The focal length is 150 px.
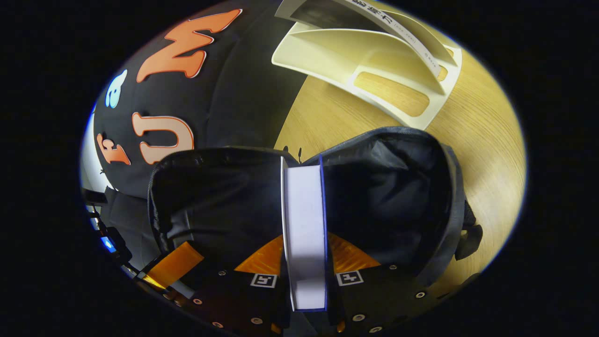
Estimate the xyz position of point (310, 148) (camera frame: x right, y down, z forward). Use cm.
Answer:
(2.8, -7.4, 39.8)

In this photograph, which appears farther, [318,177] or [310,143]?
[310,143]

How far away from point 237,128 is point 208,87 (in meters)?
0.233

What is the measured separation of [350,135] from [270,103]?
389 millimetres

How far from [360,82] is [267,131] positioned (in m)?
0.463

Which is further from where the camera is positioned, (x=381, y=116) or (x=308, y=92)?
(x=308, y=92)

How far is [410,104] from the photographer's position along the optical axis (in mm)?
148

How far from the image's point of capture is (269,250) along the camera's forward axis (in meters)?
0.107

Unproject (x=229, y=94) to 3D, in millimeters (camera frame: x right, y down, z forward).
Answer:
(-247, -305, 407)

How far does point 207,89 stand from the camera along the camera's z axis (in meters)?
0.348

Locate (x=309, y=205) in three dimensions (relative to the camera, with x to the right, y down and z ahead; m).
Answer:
(0.007, 0.029, 0.113)

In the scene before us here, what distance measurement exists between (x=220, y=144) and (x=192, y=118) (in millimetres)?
187

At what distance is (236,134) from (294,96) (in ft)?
0.964

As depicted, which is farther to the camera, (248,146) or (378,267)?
(248,146)

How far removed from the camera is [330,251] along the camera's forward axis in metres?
0.102

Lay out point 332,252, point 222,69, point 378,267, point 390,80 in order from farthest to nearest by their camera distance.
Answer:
1. point 222,69
2. point 390,80
3. point 332,252
4. point 378,267

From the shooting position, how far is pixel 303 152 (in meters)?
0.431

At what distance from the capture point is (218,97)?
1.297ft

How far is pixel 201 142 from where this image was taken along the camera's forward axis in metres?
0.510

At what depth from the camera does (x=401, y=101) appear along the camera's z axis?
16.1 centimetres

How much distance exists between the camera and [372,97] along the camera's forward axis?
210mm

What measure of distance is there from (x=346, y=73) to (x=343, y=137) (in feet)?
0.555

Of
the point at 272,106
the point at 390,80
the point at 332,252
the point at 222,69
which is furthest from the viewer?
the point at 272,106
